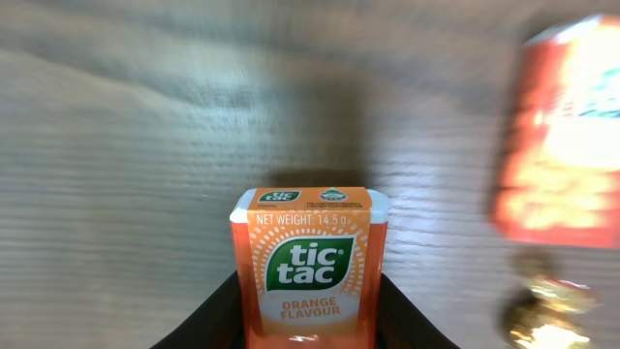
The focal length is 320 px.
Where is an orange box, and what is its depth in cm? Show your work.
Location: (308, 231)
Edges: (237, 268), (380, 268)
Apparent size = 380 - 237 = 143 px
Physical size ≈ 3.5 cm
Distance = focal length × physical size / apparent size = 320 × 3.5 / 143 = 7.8 cm
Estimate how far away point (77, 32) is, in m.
0.095
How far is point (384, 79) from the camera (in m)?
0.098
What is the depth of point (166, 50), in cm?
9.6
